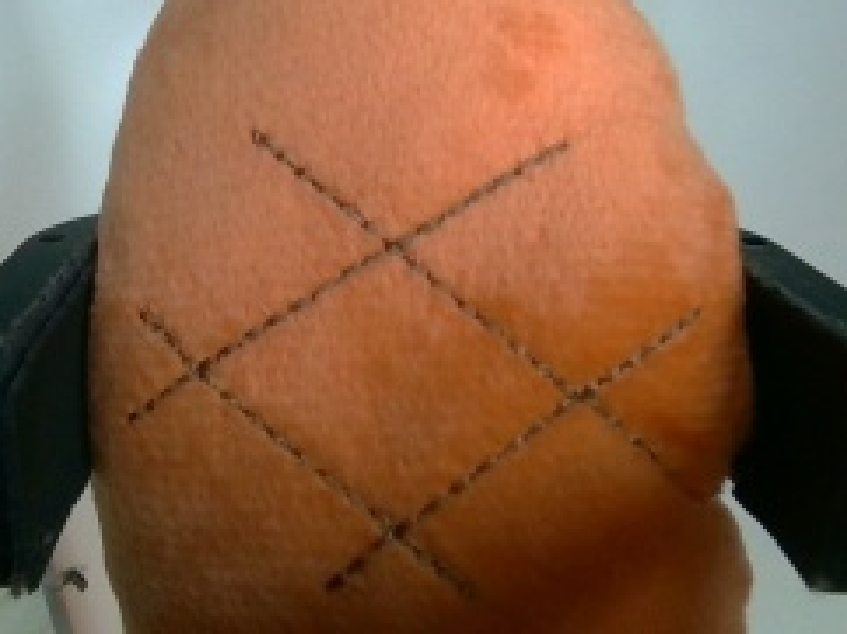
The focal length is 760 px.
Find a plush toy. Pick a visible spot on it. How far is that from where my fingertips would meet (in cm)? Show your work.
Where the fingertips would meet: pixel (387, 264), depth ≈ 11.4 cm
Plush toy: pixel (421, 380), depth ≈ 6.8 cm
Forward = object depth - fingertip depth = 6.8 - 11.4 = -4.6 cm
Right of the fingertips ≈ -0.1 cm
Down from the fingertips ≈ 0.7 cm
Total distance = √(forward² + right² + down²) = √((-4.6)² + (-0.1)² + 0.7²) = 4.7 cm
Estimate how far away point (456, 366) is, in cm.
6.8
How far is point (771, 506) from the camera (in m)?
0.076
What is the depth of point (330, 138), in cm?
7.2
